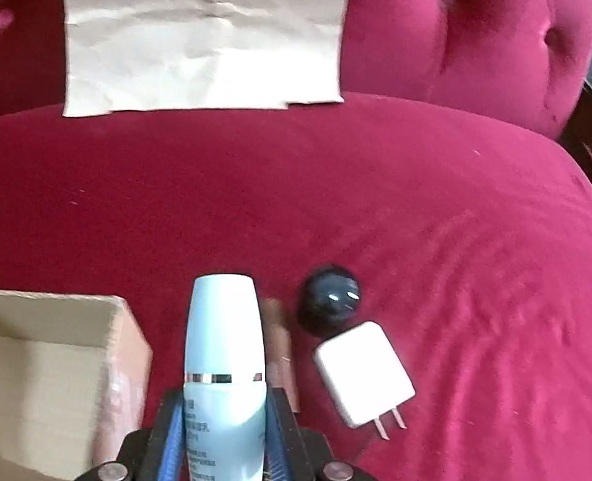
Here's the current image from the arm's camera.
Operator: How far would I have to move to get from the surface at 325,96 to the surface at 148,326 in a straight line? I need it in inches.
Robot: 12.3 in
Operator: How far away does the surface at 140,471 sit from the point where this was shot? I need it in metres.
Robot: 0.068 m
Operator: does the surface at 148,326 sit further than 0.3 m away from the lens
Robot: No
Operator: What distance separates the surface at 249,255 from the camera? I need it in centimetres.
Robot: 27.7 cm
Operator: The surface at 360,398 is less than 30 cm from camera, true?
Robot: Yes
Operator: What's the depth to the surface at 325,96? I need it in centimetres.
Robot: 41.1 cm
